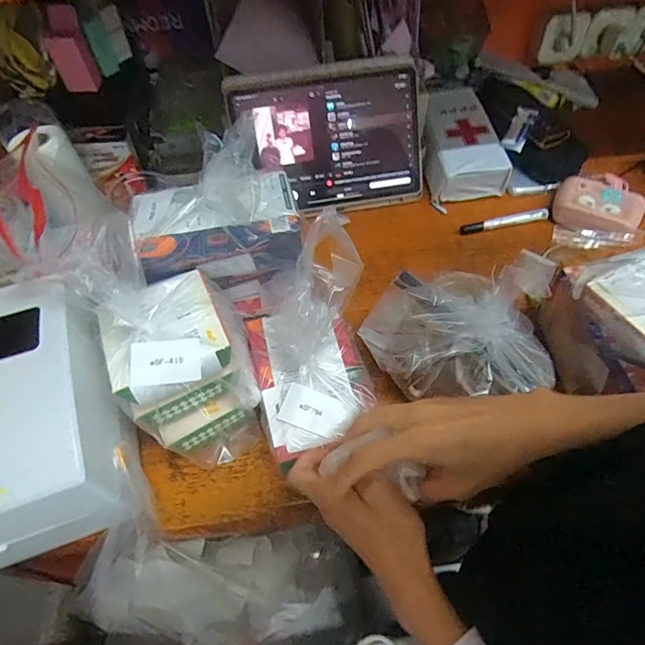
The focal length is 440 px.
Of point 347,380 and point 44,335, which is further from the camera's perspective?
point 347,380

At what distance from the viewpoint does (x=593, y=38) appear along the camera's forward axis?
835 millimetres

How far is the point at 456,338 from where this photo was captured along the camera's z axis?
41.2 cm

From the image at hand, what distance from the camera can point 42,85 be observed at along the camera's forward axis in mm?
616

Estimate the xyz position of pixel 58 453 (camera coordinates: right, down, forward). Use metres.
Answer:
(-0.208, 0.103, 0.345)

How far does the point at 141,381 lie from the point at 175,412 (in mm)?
68

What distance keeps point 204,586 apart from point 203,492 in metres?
0.107

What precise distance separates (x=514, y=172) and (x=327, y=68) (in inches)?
13.12

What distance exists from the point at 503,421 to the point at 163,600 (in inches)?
16.74

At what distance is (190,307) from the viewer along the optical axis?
0.430m

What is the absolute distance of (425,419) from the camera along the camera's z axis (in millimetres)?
308

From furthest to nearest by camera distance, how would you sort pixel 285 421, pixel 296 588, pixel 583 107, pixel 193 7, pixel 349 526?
pixel 583 107
pixel 193 7
pixel 296 588
pixel 285 421
pixel 349 526

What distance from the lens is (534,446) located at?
0.295 meters

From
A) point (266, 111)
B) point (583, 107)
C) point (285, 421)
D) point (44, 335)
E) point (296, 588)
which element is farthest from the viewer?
point (583, 107)

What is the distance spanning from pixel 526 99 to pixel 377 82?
0.354 meters

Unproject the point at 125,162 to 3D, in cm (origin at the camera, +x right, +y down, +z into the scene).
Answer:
(-28.9, -23.3, 64.1)

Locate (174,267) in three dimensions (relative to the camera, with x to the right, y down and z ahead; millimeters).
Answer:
(-153, -57, 453)

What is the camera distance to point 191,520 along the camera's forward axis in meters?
0.452

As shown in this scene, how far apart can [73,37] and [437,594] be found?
77.0cm

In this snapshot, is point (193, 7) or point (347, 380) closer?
point (347, 380)

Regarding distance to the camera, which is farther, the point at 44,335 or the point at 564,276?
the point at 564,276

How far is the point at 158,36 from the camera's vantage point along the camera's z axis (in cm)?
76.3

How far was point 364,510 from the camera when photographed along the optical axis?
0.319 metres
